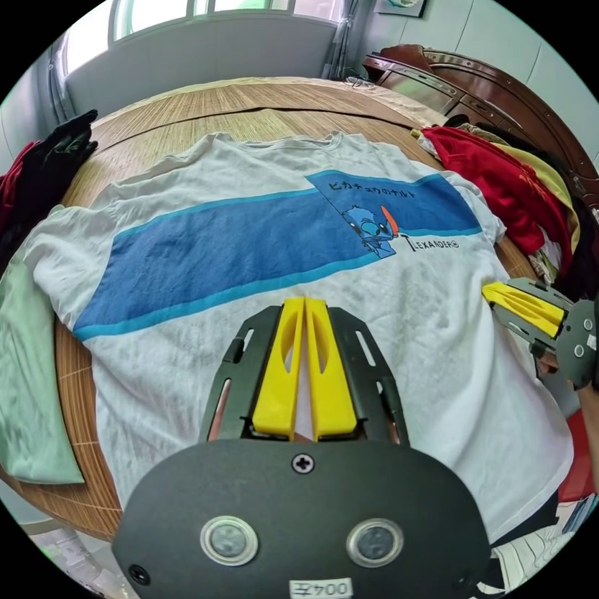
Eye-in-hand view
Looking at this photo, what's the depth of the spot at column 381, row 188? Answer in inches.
12.7 in
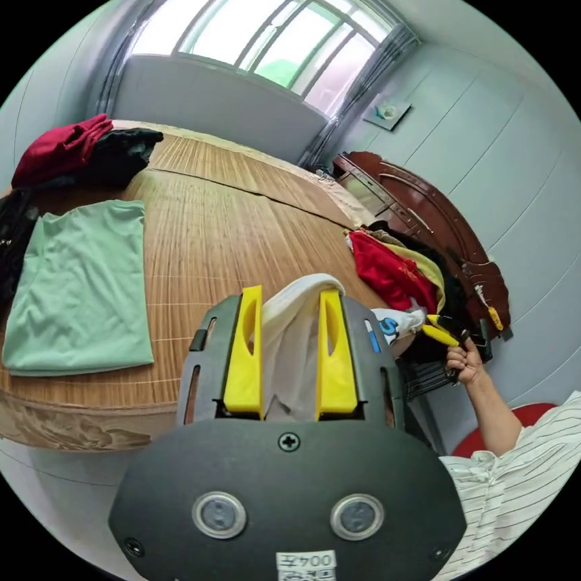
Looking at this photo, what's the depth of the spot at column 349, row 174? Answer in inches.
81.4 in
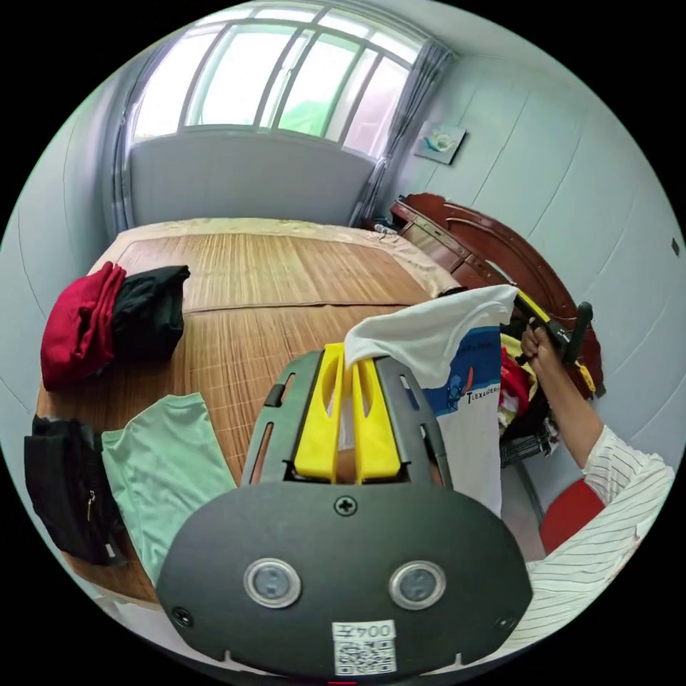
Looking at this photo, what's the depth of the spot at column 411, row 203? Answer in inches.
77.0 in
